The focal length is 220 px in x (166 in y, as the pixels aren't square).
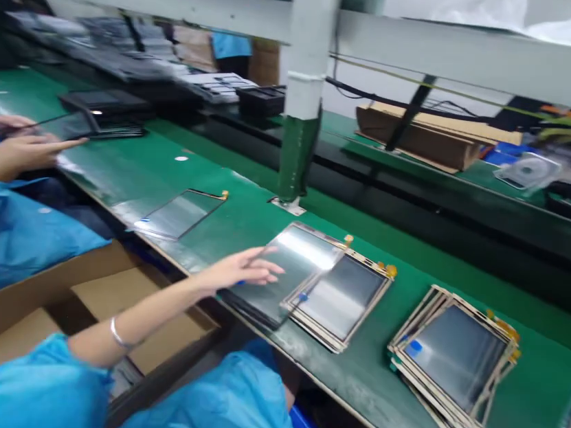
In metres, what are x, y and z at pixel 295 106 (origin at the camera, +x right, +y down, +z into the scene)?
(0.018, -0.229, 0.352)

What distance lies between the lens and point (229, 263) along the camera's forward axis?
357mm

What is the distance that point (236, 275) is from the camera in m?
0.340

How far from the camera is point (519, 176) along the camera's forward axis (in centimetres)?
84.2

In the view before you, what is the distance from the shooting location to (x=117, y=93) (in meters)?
0.996

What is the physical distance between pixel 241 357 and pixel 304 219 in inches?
17.29

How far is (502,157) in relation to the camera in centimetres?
220.8

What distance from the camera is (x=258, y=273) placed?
1.148 feet

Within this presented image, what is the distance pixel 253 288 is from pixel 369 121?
3.563 feet

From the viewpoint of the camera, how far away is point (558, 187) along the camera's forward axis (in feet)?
2.856

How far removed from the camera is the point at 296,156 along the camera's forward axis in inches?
16.82

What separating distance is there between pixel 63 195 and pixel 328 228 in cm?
85.1

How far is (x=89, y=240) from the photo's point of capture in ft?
2.263

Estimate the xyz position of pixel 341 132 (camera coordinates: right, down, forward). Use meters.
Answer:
(0.299, -0.566, 1.131)

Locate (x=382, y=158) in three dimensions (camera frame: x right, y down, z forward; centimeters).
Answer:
(45.5, -34.5, 99.0)

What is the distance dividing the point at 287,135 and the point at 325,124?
91.3 cm
